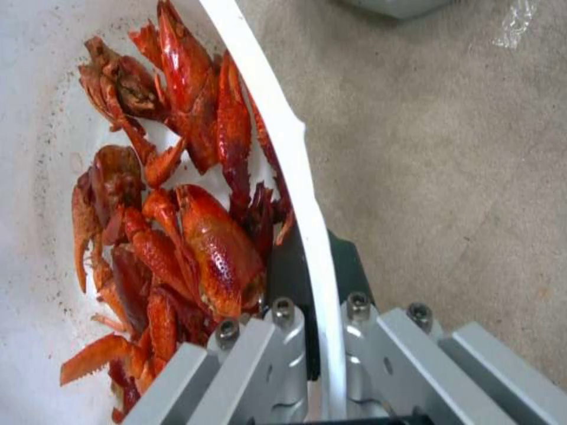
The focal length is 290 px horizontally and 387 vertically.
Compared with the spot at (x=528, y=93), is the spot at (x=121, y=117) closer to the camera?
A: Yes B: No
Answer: A
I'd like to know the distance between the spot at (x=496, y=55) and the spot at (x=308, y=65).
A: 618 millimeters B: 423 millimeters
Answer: B
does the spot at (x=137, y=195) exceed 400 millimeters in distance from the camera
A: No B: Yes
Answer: A
